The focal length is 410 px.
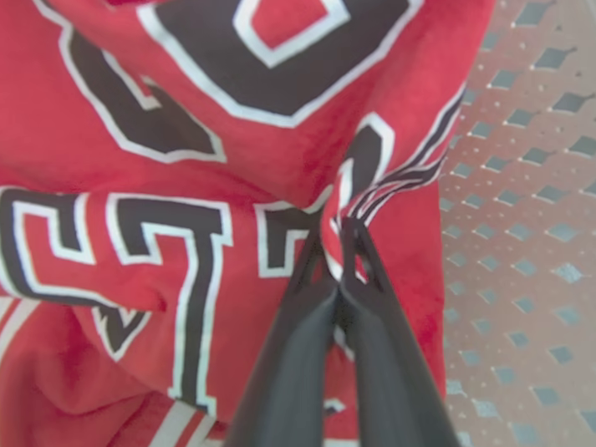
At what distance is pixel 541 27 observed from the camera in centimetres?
8.9

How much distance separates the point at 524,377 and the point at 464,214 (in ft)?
0.176

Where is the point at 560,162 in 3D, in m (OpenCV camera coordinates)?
(0.070, -0.016, 0.099)

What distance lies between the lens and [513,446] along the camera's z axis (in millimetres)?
109

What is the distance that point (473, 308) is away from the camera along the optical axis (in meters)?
0.133

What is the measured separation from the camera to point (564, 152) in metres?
0.097

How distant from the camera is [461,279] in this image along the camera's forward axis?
13.9 cm

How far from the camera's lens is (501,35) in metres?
0.098

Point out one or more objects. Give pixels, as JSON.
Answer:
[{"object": "red basketball jersey", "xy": [66, 105]}]

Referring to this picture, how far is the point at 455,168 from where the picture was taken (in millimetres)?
132

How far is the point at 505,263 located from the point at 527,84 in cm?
5.6

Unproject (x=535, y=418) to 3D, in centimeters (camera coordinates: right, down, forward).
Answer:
(6.6, 5.5, 10.7)

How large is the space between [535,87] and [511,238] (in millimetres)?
47

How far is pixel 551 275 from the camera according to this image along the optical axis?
11.0 centimetres
